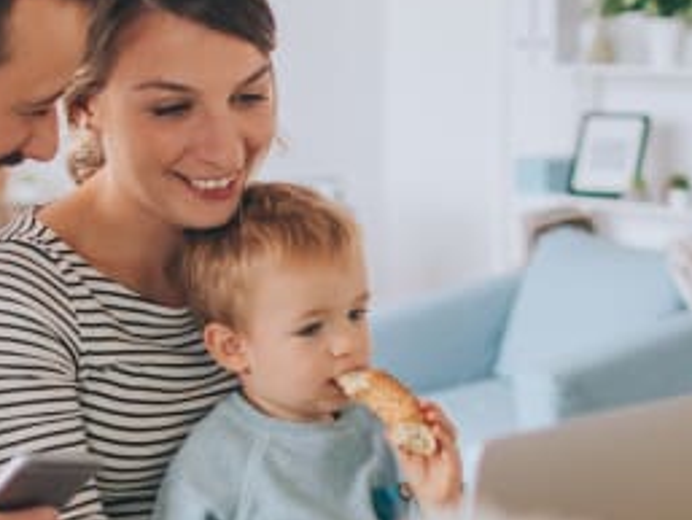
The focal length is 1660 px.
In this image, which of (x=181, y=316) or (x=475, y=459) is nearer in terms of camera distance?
(x=475, y=459)

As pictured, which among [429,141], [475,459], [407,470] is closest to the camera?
[475,459]

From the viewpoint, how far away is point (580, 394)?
376 cm

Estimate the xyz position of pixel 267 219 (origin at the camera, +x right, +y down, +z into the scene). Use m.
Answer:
(-0.07, -0.04, 1.48)

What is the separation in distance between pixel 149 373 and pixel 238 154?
0.21 m

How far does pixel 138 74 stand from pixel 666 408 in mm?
674

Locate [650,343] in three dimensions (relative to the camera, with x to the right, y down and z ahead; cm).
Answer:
(72, 20, 403)

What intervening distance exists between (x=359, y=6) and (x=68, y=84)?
4756 mm

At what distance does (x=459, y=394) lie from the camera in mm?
4510

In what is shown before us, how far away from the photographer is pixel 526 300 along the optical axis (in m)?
4.70

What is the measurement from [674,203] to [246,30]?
366 cm

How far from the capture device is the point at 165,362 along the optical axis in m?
1.46

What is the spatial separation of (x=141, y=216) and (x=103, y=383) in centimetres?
17

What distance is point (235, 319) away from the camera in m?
1.45

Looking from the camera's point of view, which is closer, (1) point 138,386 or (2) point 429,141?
(1) point 138,386

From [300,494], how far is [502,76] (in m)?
4.14

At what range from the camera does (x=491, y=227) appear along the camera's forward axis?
570 centimetres

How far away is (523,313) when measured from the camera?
15.4ft

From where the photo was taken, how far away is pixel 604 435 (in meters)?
0.89

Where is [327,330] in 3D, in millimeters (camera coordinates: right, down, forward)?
(-17, 62, 1476)

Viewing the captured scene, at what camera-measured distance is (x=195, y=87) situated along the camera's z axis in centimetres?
144

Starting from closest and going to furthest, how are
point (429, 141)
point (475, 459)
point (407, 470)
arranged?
point (475, 459) < point (407, 470) < point (429, 141)

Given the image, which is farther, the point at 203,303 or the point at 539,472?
the point at 203,303
